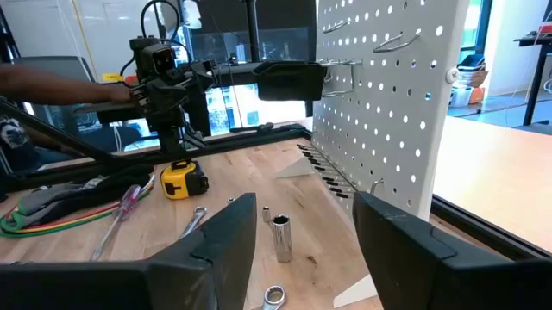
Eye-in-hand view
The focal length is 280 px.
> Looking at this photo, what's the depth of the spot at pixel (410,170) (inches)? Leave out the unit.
10.2
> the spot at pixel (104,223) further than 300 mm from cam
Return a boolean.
True
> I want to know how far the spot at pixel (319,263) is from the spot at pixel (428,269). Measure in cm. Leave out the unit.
29.5
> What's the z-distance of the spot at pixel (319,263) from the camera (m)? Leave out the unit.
0.337
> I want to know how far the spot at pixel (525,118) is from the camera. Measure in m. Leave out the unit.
3.076
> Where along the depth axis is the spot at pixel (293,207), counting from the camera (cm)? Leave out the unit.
45.8
